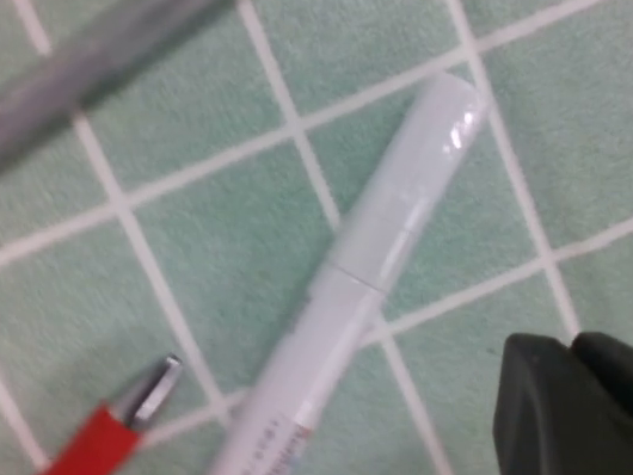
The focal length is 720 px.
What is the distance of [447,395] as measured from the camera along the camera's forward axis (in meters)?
0.164

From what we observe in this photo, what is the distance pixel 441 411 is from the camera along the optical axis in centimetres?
16.4

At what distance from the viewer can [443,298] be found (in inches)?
6.34

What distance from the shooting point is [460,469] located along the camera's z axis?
0.548 feet

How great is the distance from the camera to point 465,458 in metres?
0.167

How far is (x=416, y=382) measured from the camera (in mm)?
163

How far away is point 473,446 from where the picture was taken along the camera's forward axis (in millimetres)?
166

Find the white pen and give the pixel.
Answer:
(355,278)
